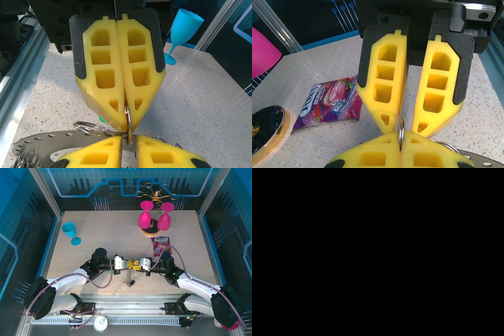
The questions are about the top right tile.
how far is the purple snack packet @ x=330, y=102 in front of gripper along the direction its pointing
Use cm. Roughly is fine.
Ignoring sideways offset, the purple snack packet @ x=330, y=102 is ahead of the fingertips along the gripper's axis by 24 centimeters.
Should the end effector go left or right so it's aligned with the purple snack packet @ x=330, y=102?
The purple snack packet @ x=330, y=102 lies to the gripper's left.
